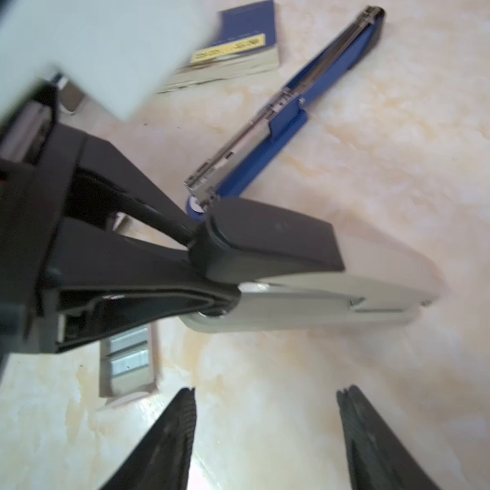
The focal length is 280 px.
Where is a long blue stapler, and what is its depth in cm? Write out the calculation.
Pixel: (231, 169)
Endpoints: (272, 97), (300, 127)
Size in the image = sqrt((300 - 272)^2 + (127 - 97)^2) = 41 px
True size: about 3.8 cm
Distance from the camera = focal length * true size / size in the image = 280 * 3.8 / 41 = 26.0 cm
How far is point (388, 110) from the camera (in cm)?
26.9
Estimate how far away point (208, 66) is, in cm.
32.4
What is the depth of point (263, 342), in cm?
20.2
